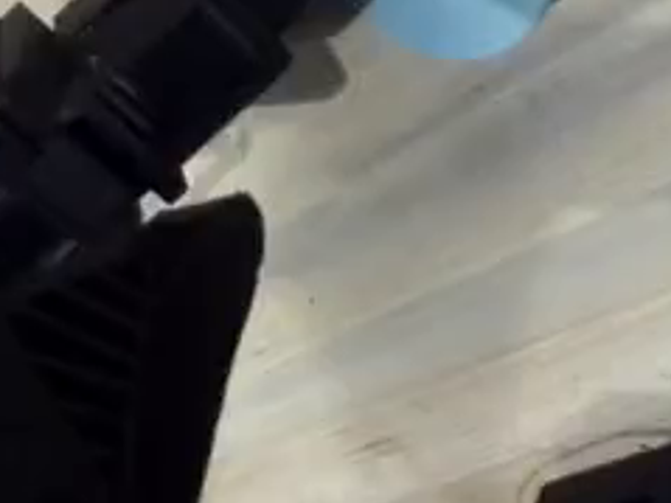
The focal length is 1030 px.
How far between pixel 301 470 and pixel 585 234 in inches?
7.68

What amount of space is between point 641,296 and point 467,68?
0.344 ft

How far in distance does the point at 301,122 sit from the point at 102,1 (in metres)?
0.093

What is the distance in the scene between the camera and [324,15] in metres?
0.361

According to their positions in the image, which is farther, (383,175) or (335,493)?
(335,493)

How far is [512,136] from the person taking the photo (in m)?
0.355

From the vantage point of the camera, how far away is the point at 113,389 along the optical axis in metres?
0.148

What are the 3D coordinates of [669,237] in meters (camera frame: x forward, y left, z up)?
(0.349, -0.117, 0.004)

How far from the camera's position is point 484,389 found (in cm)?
41.9

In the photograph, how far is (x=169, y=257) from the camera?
169mm

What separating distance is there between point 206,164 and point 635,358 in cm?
18.4

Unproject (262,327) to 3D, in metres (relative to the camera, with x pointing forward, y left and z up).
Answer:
(0.453, 0.030, -0.032)

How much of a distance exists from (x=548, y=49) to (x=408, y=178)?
7.8 cm

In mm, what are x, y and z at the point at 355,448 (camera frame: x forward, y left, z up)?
(469, -10, -86)

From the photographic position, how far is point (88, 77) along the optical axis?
293 mm

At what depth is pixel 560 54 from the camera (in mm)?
332

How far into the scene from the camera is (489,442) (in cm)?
43.3

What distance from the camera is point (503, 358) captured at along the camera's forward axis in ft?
1.337

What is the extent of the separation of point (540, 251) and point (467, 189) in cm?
3.5
